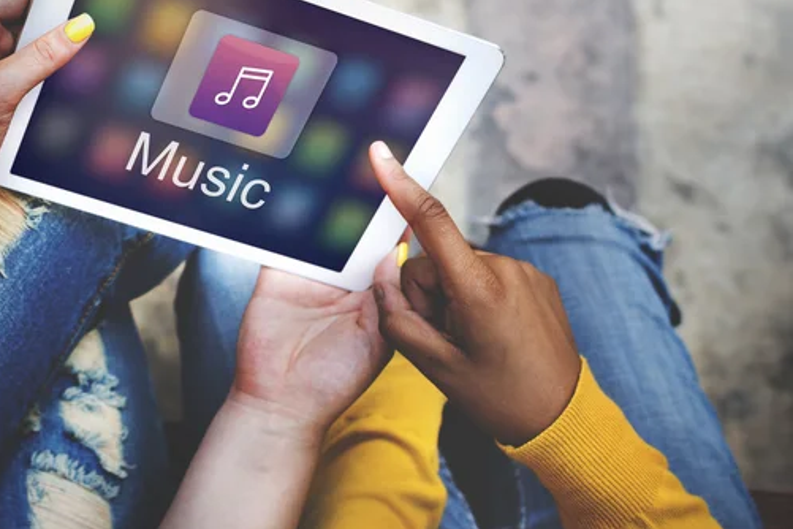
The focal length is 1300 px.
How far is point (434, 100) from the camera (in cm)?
61.3
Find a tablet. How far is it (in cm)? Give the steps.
Pixel: (231, 103)
Edge pixels: (22, 41), (450, 151)
Span in pixels = √((450 - 22)² + (151 - 41)²) = 442 px
Actual span ≈ 20.7 cm
Depth = focal length × actual span / span in pixels = 1300 × 20.7 / 442 = 60.9 cm
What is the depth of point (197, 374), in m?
0.733
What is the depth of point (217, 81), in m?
0.605
